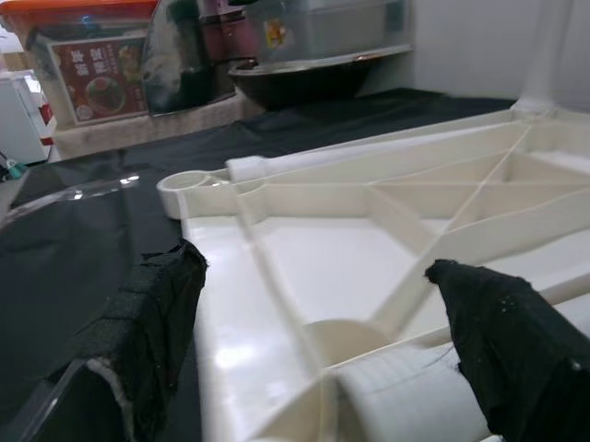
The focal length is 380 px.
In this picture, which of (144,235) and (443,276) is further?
(144,235)

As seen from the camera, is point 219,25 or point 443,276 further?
point 219,25

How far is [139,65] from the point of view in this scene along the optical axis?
0.970 m

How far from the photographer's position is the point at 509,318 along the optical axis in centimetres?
7.2

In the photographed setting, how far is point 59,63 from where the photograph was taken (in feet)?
2.959

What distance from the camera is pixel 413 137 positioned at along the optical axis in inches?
18.43

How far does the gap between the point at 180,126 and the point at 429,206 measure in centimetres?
87.6

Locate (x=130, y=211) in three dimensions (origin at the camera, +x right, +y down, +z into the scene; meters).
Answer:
(-0.198, -0.012, 0.441)

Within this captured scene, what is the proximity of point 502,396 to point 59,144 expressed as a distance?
1086mm

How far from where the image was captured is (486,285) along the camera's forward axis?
3.16 inches

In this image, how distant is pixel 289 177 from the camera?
1.257ft

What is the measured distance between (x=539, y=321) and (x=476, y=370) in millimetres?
22

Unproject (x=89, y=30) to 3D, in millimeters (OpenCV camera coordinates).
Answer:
(-507, -462, 906)

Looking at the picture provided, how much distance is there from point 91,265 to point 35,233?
0.132 metres

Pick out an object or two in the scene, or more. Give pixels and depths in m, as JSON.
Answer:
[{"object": "white tube", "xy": [277, 166], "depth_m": 0.404}]

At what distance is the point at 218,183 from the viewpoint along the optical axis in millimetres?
401

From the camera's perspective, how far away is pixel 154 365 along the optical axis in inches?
2.85

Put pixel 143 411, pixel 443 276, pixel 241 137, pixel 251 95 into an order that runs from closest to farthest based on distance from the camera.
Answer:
pixel 143 411, pixel 443 276, pixel 241 137, pixel 251 95
